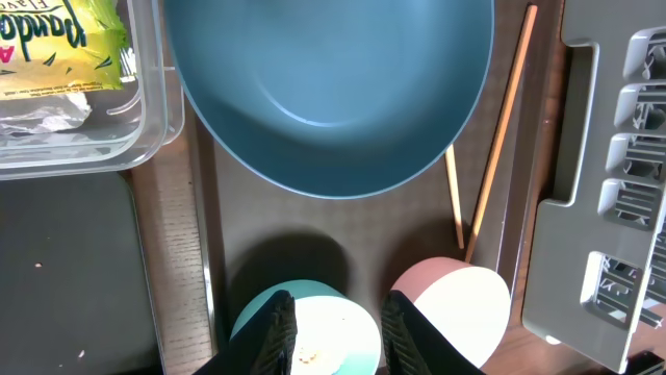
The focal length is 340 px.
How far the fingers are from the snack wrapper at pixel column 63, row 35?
17.2 cm.
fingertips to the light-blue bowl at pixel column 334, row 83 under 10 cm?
No.
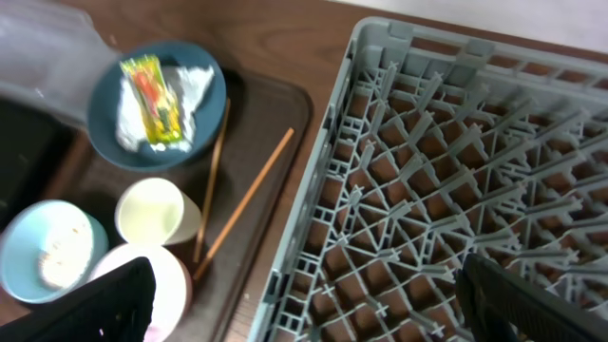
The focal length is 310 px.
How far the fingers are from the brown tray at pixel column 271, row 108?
39.4 cm.
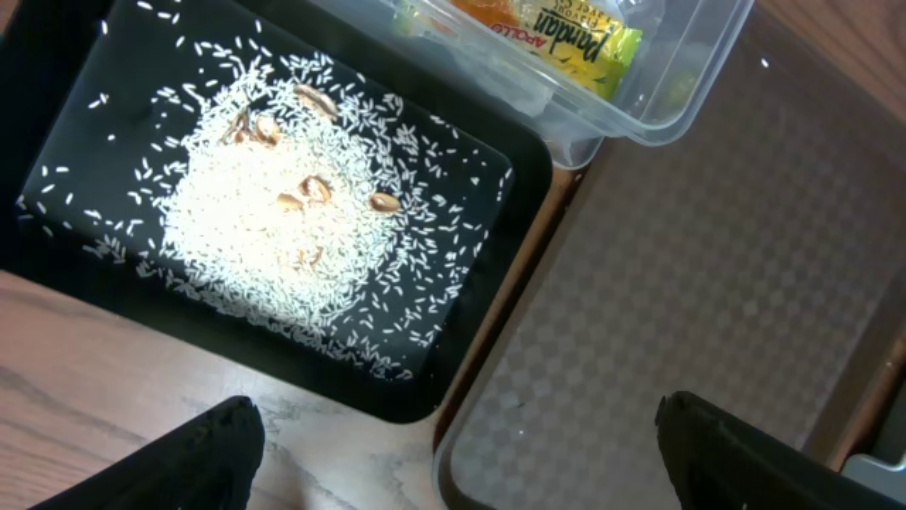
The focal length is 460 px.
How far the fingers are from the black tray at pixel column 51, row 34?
28.7 cm.
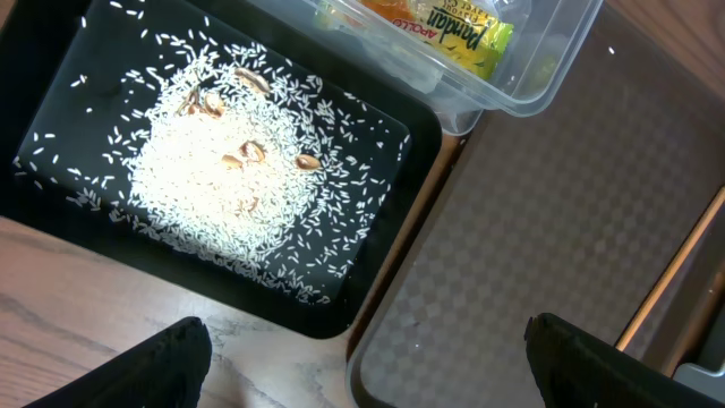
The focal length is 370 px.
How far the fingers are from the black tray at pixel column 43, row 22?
28.7 cm.
